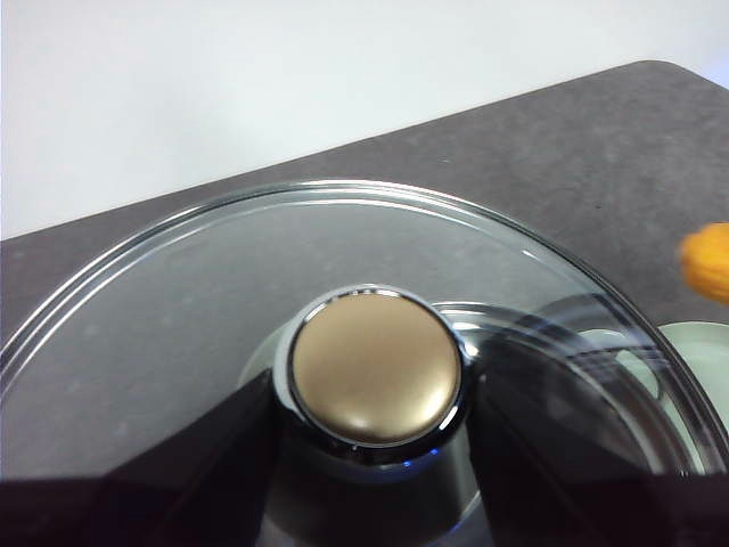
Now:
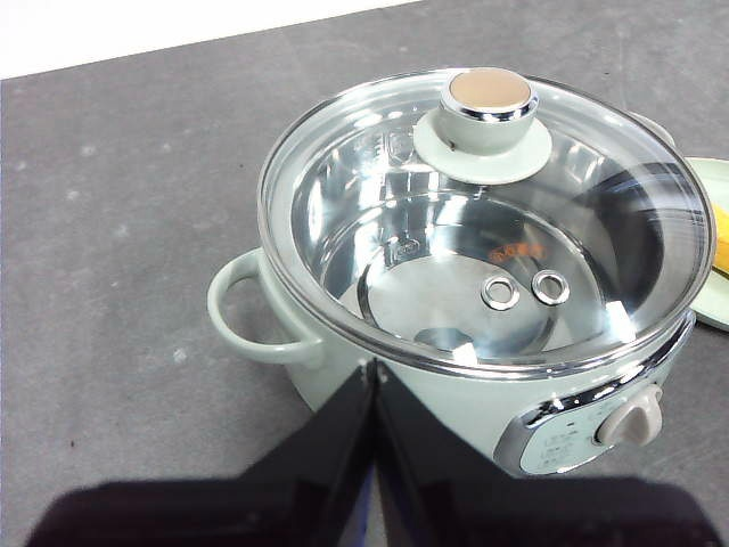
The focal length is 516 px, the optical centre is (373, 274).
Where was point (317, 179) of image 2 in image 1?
hidden
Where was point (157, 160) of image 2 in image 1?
[158, 335]
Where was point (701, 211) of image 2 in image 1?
hidden
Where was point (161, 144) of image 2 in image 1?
[161, 314]
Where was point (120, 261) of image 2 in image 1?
hidden
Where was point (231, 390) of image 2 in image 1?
out of view
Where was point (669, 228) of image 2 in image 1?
hidden
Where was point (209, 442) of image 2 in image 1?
out of view
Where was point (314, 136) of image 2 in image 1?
hidden
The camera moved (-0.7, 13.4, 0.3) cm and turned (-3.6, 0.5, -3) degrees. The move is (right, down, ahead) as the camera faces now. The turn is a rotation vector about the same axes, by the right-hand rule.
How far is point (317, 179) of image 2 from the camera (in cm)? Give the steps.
Match in image 1: hidden, so can't triangulate
Estimated depth ≈ 32.9 cm
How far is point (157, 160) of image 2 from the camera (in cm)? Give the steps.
Match in image 1: (158, 335)
Lens distortion: small
With the camera's turn undone = (158, 335) rotated by (3.6, -0.5, 3) degrees = (152, 291)
Shift in y = 291 - 160 = 131 px
Pixels from centre = 291 - 274 = 17 px
Depth = (focal length · move down - pixels from centre · move ahead) / shift = (516 · 13.4 - 17 · 0.3) / 131 = (6914.4 - 5.1) / 131 = 6909.3 / 131 = 52.7 cm
